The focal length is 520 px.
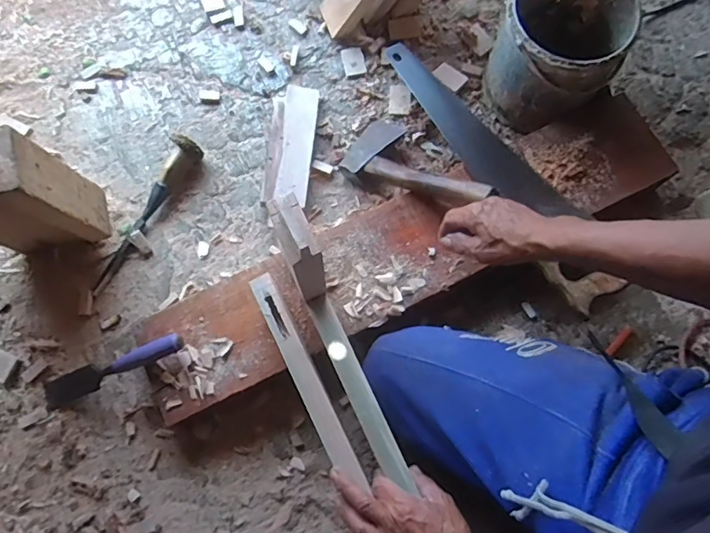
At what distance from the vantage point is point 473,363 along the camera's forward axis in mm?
609

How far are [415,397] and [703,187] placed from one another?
2.042 ft

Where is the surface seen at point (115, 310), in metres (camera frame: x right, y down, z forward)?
(-0.360, 0.066, 0.784)

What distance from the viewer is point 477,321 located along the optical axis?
2.641 feet

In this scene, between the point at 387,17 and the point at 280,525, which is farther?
the point at 387,17

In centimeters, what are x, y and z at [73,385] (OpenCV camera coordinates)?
(-40.7, 17.2, 75.4)

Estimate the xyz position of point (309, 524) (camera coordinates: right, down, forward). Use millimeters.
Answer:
(-64, 362, 730)

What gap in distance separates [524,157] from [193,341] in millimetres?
551

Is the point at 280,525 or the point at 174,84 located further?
the point at 174,84

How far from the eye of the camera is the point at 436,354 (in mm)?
642

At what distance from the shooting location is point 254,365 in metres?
0.713

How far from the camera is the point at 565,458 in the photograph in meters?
0.502

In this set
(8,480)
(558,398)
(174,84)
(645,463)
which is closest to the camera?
(645,463)

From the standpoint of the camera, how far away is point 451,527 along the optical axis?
56.2cm

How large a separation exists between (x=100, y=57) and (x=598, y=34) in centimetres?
82.3

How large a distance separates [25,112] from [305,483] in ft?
2.448

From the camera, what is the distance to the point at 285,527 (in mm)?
727

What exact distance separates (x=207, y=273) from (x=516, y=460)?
1.702 ft

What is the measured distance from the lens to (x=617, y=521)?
1.384 ft

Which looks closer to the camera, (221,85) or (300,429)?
(300,429)

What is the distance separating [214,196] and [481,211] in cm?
45.8

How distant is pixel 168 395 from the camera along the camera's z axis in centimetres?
69.2

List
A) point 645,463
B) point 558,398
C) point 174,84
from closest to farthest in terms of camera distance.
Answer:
point 645,463 < point 558,398 < point 174,84
